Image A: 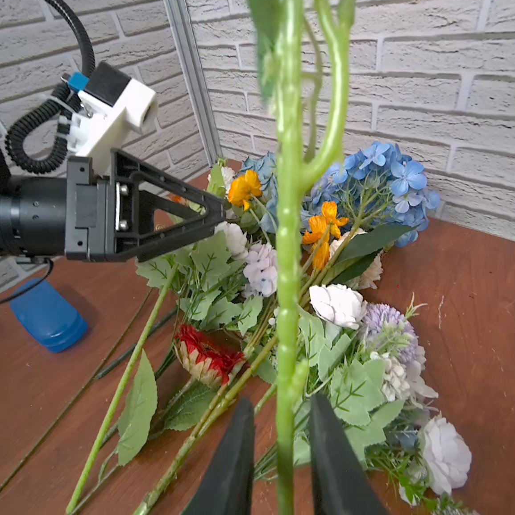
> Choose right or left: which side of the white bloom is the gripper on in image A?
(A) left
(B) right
A
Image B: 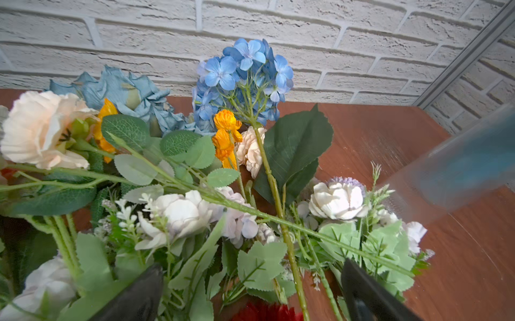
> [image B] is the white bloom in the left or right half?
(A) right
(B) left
B
